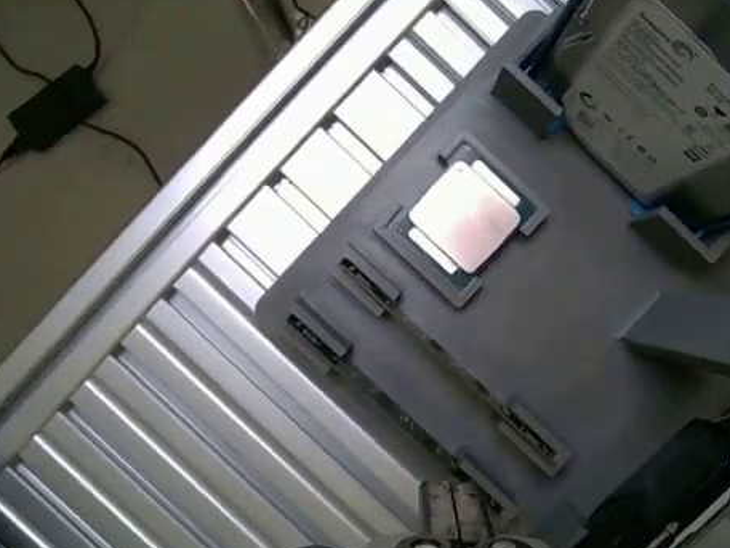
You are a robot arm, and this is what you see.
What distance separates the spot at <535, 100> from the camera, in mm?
Its depth is about 278 millimetres.
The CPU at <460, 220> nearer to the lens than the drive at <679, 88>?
no
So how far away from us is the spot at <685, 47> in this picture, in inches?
Approximately 7.6 inches.
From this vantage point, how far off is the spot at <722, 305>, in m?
0.233 metres or so.
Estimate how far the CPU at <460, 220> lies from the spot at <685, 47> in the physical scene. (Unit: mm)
Just about 126 millimetres.
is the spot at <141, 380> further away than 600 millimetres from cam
no
